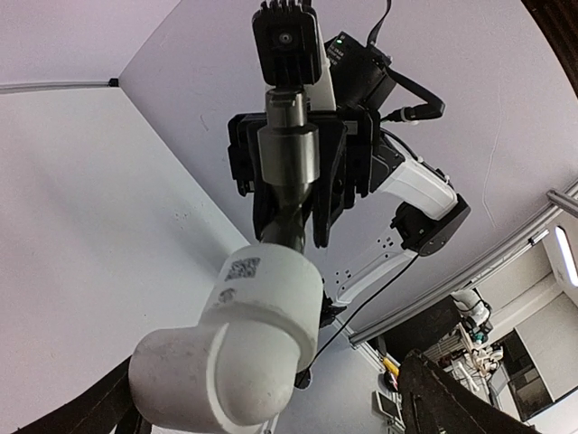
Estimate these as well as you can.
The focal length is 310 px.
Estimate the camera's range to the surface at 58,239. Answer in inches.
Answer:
The distance from the camera to the surface at 58,239 is 14.7 inches.
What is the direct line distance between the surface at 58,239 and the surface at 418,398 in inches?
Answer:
Measured in 3D, the distance from the surface at 58,239 to the surface at 418,398 is 18.8 inches.
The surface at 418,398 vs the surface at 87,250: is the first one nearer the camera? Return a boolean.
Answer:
True
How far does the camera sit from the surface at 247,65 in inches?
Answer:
The estimated depth of the surface at 247,65 from the camera is 27.2 inches.
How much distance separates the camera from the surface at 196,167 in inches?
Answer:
Measured from the camera, the surface at 196,167 is 31.0 inches away.
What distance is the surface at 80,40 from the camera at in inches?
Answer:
In camera coordinates, the surface at 80,40 has a depth of 20.4 inches.
